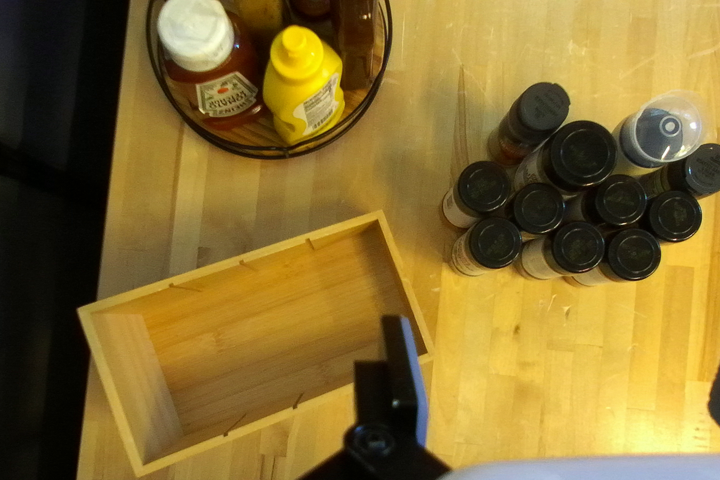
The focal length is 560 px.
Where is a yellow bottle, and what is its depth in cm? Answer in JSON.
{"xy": [304, 98], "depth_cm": 45.2}
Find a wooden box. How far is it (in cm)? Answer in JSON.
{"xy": [226, 344], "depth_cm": 57.2}
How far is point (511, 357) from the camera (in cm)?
57.1
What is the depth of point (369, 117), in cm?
58.5
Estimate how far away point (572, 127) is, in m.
0.45
